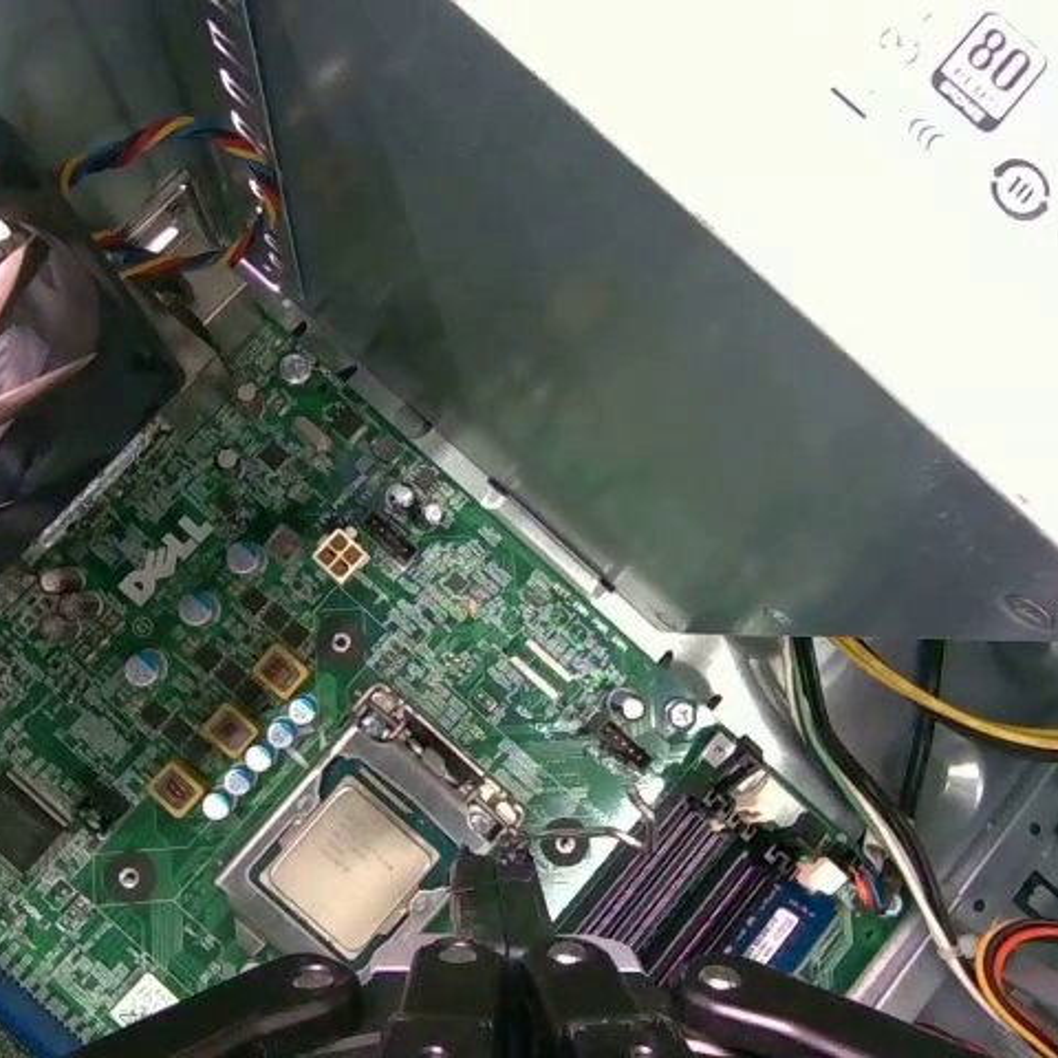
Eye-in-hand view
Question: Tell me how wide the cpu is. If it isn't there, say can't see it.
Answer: 3 centimeters wide.

